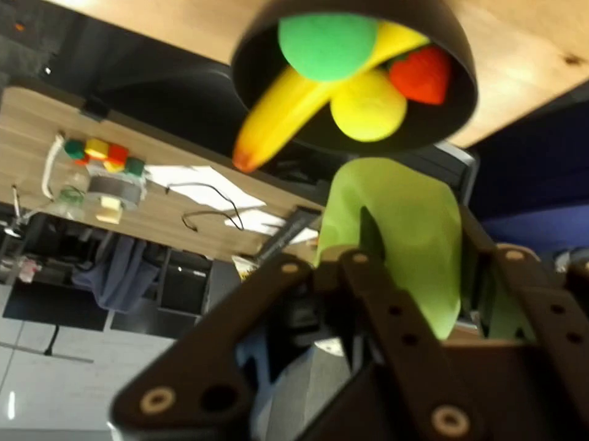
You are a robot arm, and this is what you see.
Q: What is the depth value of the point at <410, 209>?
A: 152 mm.
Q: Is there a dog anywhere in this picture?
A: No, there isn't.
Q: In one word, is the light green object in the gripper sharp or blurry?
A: Blurry
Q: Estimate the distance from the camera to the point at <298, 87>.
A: 311 mm.
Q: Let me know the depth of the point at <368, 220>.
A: 154 mm.
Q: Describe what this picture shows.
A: A dark gripper holds a light green object near a dark bowl of colourful toy-like fruit, with a cluttered workspace in the background.
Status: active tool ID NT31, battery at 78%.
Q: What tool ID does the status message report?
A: The active tool ID is NT31.
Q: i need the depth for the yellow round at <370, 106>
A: 336 mm.
